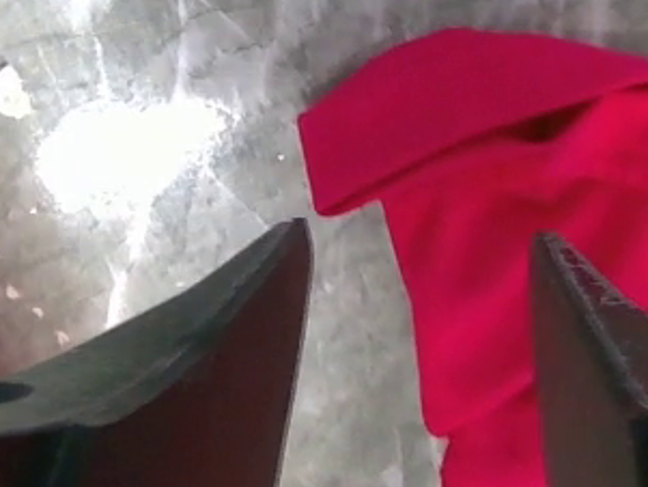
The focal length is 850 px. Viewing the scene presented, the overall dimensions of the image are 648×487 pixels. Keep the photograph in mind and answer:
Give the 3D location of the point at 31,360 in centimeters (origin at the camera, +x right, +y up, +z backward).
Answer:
(-6.7, -2.6, -21.2)

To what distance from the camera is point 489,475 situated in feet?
0.65

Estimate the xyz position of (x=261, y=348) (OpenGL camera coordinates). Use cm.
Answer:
(-0.8, -1.4, -11.8)

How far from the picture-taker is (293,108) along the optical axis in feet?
0.60

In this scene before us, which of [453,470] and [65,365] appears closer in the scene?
[65,365]

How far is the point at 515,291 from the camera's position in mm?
184

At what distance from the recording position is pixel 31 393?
0.08 meters

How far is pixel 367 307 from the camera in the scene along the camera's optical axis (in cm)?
21.3

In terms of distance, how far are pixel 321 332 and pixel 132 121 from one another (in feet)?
0.23

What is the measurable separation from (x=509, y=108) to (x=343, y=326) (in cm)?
7.8

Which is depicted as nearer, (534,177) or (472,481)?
(534,177)

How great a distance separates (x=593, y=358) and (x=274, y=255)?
0.06 metres

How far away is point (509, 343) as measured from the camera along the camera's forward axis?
186 millimetres

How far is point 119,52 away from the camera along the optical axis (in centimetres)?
17.2

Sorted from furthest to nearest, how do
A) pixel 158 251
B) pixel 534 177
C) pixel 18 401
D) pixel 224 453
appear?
pixel 158 251 → pixel 534 177 → pixel 224 453 → pixel 18 401

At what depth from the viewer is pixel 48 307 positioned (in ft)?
0.67

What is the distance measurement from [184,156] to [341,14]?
46 millimetres

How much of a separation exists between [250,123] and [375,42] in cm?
3.2

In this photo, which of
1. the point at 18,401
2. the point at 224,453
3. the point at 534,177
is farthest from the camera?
the point at 534,177

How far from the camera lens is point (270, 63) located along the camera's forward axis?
175mm

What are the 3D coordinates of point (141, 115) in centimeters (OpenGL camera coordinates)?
(-3.7, 2.7, -18.0)

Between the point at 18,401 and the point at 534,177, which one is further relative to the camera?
the point at 534,177

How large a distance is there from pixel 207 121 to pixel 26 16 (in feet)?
0.13
